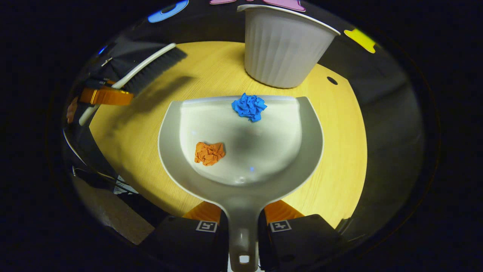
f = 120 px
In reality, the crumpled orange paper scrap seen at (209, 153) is 0.043 m wide.
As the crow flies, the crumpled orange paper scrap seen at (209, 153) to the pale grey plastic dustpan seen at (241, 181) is 0.061 m.
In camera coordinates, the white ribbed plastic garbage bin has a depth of 0.167 m.
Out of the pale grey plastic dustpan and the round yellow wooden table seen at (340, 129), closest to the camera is the pale grey plastic dustpan.
